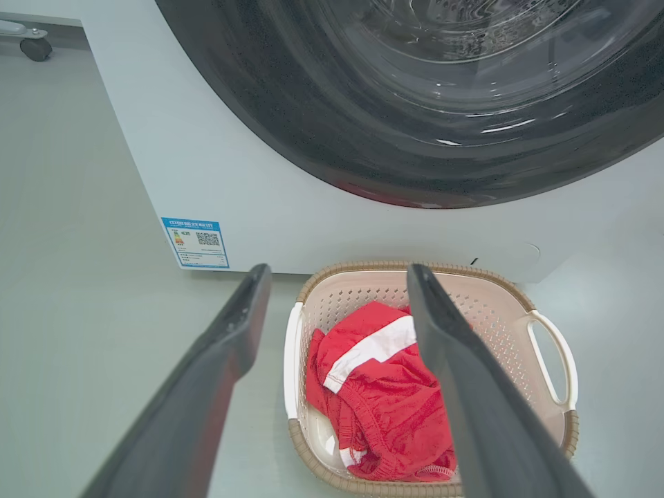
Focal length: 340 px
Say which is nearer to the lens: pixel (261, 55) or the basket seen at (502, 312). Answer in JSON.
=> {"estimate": "pixel (261, 55)"}
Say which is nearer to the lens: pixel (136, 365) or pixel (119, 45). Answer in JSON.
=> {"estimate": "pixel (119, 45)"}
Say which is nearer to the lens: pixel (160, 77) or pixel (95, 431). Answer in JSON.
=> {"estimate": "pixel (160, 77)"}
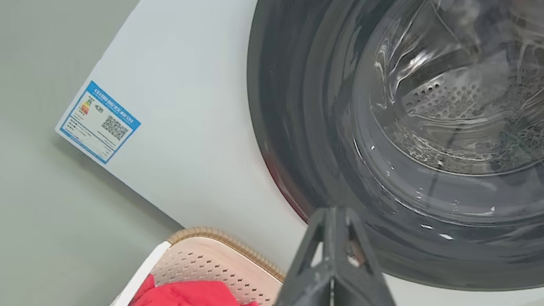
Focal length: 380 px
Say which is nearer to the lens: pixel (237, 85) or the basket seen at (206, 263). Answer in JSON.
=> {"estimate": "pixel (237, 85)"}
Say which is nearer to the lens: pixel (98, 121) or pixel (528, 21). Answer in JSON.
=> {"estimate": "pixel (528, 21)"}
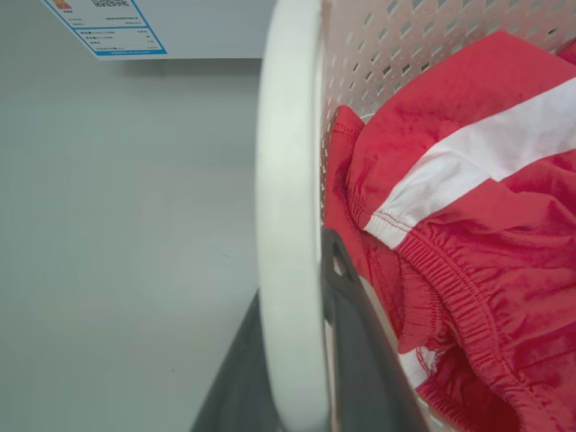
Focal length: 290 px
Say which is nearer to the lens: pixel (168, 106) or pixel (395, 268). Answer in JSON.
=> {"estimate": "pixel (395, 268)"}
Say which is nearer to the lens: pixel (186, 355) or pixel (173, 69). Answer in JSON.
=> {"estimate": "pixel (186, 355)"}
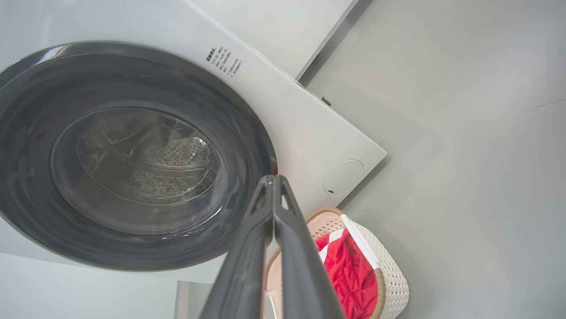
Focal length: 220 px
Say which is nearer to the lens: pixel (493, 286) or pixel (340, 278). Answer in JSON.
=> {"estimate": "pixel (493, 286)"}
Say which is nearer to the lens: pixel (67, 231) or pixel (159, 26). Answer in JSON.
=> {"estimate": "pixel (159, 26)"}
